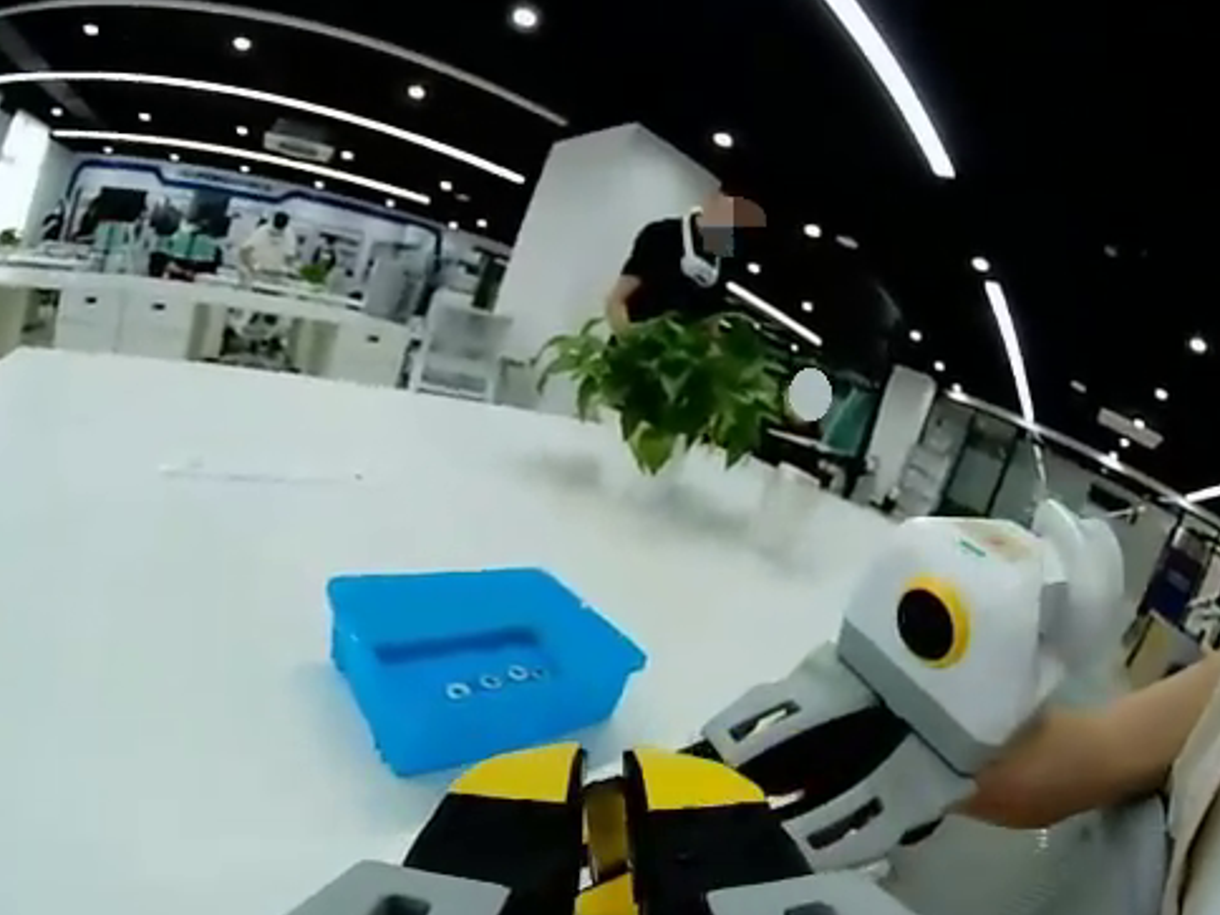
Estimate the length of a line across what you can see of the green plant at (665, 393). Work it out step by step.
Physical span: about 33.2 cm
Edges: (577, 397), (781, 390)
Span in pixels = sqrt((781 - 577)^2 + (397 - 390)^2) = 204 px
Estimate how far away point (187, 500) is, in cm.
37.2
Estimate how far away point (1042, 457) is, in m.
4.234
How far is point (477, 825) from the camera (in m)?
0.072
